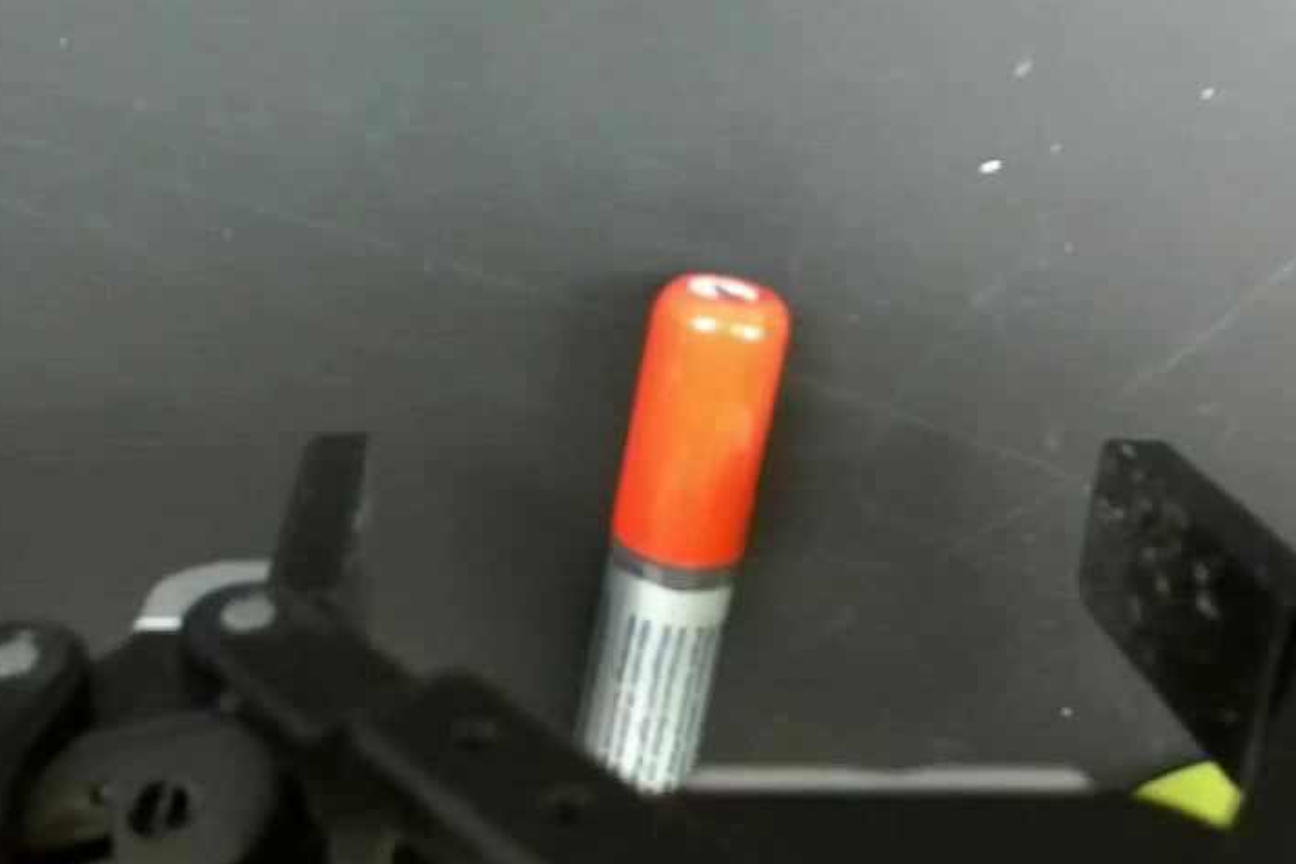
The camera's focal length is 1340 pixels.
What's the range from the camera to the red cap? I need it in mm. The camera is 170 mm from the red cap.
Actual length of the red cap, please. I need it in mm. 39 mm.
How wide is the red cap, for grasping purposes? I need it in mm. My estimate is 18 mm.
